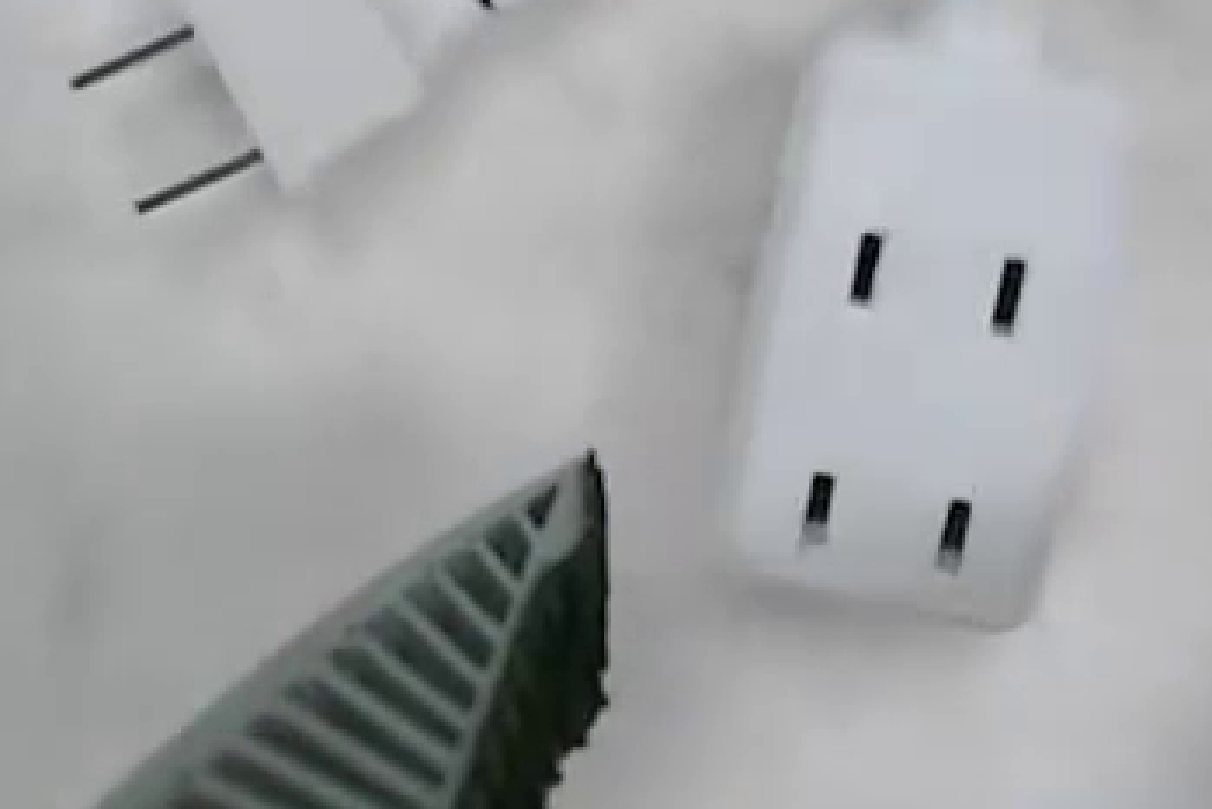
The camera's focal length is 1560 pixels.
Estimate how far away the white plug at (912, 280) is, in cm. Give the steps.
Physical size ≈ 3.0 cm
Endpoints: (770, 250), (1100, 320)
Size in pixels = √((1100 - 770)² + (320 - 250)²) = 337 px
Depth = focal length · physical size / size in pixels = 1560 · 3.0 / 337 = 13.9 cm
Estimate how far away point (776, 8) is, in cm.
15.2
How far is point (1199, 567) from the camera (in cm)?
16.1
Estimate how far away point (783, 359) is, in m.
0.144
